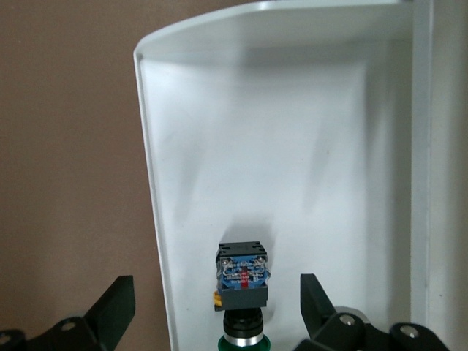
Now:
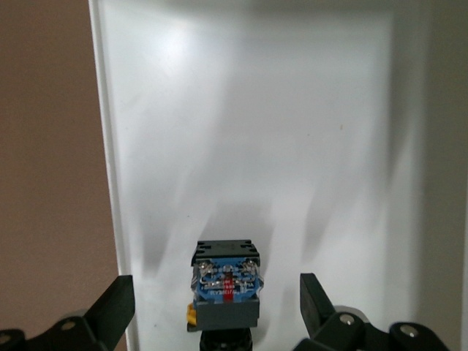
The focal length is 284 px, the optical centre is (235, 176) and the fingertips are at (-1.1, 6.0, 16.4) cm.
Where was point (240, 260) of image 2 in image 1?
[252, 257]
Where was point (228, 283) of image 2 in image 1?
[244, 274]
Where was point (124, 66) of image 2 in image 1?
[161, 113]
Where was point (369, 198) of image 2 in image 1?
[352, 206]
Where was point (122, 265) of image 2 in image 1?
[163, 263]
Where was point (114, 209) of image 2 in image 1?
[156, 222]
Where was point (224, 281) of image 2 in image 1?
[241, 273]
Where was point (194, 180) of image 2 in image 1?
[215, 197]
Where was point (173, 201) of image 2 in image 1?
[200, 214]
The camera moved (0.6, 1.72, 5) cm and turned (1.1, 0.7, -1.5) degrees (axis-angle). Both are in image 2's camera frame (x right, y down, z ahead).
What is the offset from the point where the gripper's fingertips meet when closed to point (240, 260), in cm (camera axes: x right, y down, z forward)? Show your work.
In image 1: (252, 257)
Lens distortion: small
With the camera's turn undone = (252, 257) rotated by (-1.1, -0.7, 1.5) degrees = (246, 263)
Shift in x = 246 - 240 = 6 px, too small to triangulate
Depth by eye ~ 14.9 cm
Right of the camera = (x - centre x) * depth / focal length = (240 - 235) * 14.9 / 284 = 0.3 cm
Down from the camera = (y - centre y) * depth / focal length = (260 - 176) * 14.9 / 284 = 4.4 cm
From the fingertips = (right, down, depth) - fingertips = (0.3, 4.4, 14.9) - (-1.1, 6.0, 16.4) = (1.4, -1.6, -1.5) cm
Between the fingers? maybe
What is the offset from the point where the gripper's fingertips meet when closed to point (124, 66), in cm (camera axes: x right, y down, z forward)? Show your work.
In image 1: (161, 113)
Lens distortion: small
With the camera's turn undone = (161, 113) rotated by (-1.1, -0.7, 1.5) degrees = (159, 117)
Shift in y = 117 - 66 = 51 px
Pixels from centre = 117 - 176 = -59 px
Depth = (focal length * move down - pixels from centre * move ahead) / shift = (284 * 1.72 - (-59) * 5) / 51 = (488.48 - (-295)) / 51 = 783.48 / 51 = 15.4 cm
Right of the camera = (x - centre x) * depth / focal length = (124 - 235) * 15.4 / 284 = -6.0 cm
Down from the camera = (y - centre y) * depth / focal length = (66 - 176) * 15.4 / 284 = -6.0 cm
From the fingertips = (right, down, depth) - fingertips = (-6.0, -6.0, 15.4) - (-1.1, 6.0, 16.4) = (-4.9, -12.0, -1.0) cm
Between the fingers? no
